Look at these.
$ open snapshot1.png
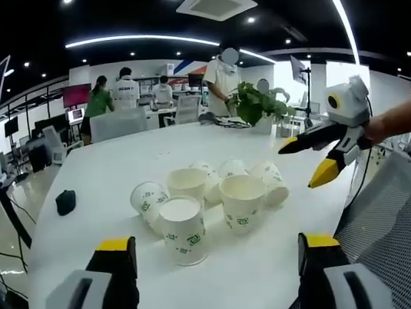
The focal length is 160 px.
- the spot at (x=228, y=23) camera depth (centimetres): 308.6
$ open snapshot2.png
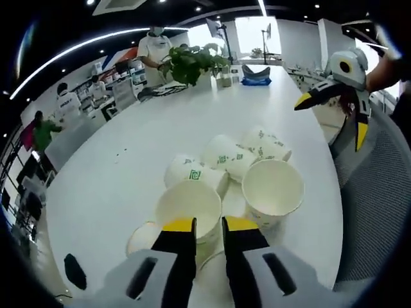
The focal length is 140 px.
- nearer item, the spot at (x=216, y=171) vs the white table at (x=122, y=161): spot at (x=216, y=171)
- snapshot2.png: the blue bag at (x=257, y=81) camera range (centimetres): 65.3
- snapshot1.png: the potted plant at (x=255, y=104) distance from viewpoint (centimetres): 80.2
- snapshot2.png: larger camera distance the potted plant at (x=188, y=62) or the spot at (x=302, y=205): potted plant at (x=188, y=62)
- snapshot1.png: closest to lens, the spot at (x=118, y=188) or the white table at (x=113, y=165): spot at (x=118, y=188)
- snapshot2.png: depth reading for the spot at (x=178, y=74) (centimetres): 65.9
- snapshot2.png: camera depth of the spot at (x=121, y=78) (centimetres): 341.3
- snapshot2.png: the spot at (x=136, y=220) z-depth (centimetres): 20.9
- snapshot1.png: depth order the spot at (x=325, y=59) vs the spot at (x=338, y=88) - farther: spot at (x=325, y=59)
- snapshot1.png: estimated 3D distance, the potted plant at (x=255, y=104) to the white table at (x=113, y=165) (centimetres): 73.3
